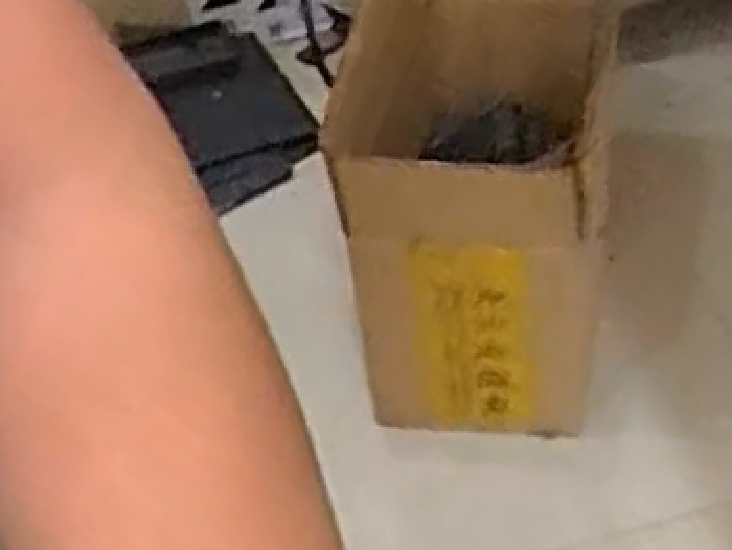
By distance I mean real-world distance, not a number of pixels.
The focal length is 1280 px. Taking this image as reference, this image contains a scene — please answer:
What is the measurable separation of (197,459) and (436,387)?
0.398 m

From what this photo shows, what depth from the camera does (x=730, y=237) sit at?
0.779 m

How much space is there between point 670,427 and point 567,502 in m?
0.072

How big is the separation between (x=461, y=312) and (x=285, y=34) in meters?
0.387

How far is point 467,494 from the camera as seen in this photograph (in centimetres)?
67.0

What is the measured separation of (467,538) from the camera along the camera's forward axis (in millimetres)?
652

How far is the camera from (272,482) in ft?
0.902

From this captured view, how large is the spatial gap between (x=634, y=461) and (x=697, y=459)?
33 millimetres

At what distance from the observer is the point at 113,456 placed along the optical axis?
267 mm

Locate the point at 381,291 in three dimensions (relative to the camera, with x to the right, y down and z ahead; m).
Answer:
(0.008, 0.008, 0.611)

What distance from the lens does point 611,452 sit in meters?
0.676

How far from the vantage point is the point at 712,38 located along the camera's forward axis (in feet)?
2.792

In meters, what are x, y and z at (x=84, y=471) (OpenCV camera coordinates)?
(-0.056, 0.039, 0.270)

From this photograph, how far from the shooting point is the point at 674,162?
79.8 cm

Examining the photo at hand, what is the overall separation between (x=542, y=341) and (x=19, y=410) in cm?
42.7

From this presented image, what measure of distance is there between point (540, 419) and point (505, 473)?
0.035 m

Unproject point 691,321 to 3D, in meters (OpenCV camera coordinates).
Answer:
(0.192, 0.027, 0.749)

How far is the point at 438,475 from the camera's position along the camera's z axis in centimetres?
68.1
